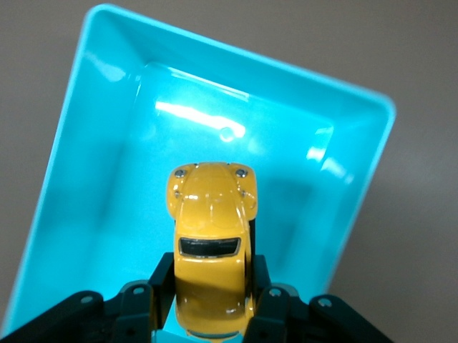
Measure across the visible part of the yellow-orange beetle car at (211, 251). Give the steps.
Physical size ≈ 4.0 cm
Opposite edges: (174, 254), (251, 249)
Apparent size = √((251 - 174)² + (254 - 249)²) = 77 px
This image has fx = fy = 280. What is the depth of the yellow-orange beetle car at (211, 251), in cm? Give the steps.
Depth = focal length × physical size / apparent size = 280 × 4.0 / 77 = 14.5 cm
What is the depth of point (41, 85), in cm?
31.1
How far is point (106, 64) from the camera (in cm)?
25.0
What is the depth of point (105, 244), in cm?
32.0
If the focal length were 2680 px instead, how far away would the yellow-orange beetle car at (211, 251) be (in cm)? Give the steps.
Depth = focal length × physical size / apparent size = 2680 × 4.0 / 77 = 139.2 cm
